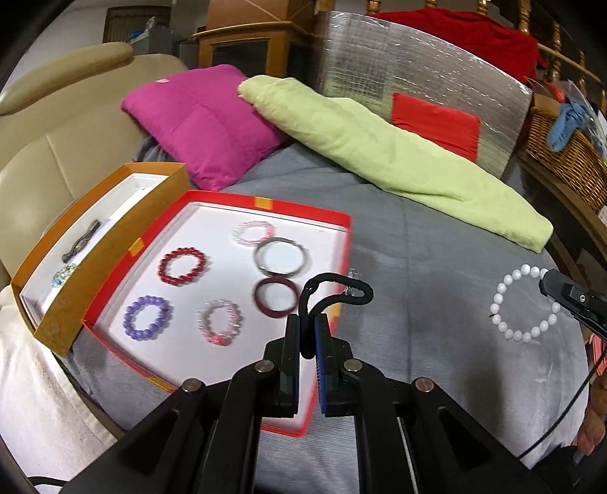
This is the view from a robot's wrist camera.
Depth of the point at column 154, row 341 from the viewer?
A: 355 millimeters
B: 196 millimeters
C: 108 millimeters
B: 196 millimeters
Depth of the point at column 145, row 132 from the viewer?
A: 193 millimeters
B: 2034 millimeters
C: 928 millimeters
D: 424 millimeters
D: 424 millimeters
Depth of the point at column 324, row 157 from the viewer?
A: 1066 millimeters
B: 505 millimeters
B: 505 millimeters
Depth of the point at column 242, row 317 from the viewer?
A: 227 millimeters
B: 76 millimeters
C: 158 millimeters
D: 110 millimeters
A: 227 millimeters
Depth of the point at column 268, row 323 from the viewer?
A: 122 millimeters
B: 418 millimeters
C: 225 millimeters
C: 225 millimeters
